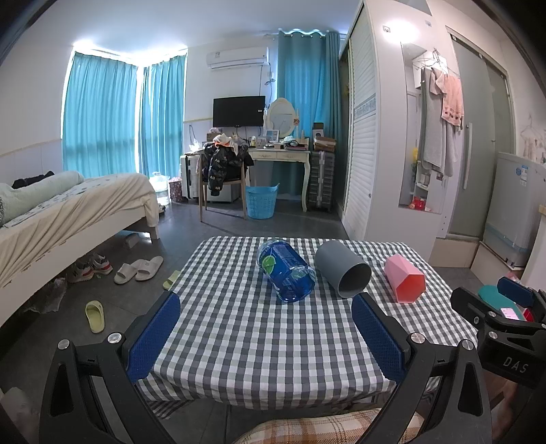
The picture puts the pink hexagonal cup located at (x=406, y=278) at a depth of 0.29 m.
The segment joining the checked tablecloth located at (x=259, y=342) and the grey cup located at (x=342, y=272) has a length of 0.16 m.
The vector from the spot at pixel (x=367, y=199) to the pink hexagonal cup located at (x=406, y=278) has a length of 1.12 m.
